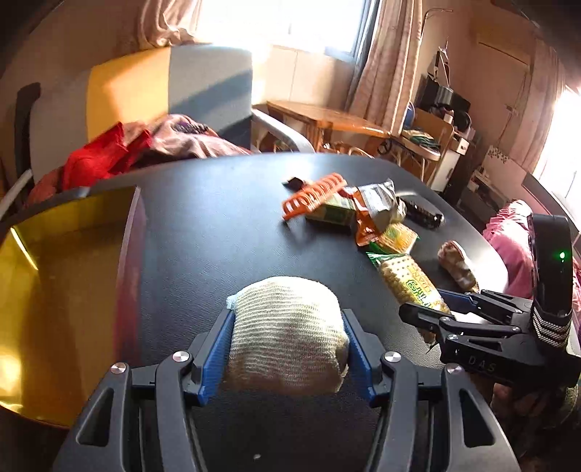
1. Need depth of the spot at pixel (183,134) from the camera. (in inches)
It's roughly 21.4 inches from the lens.
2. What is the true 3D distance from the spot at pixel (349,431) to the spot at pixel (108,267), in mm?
Approximately 302 millimetres.
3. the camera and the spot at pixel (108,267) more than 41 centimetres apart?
No.
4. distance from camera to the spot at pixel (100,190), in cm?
The camera is 31.2 centimetres from the spot at pixel (100,190).
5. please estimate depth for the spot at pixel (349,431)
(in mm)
I'd estimate 135 millimetres.
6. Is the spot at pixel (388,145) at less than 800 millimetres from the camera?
No.
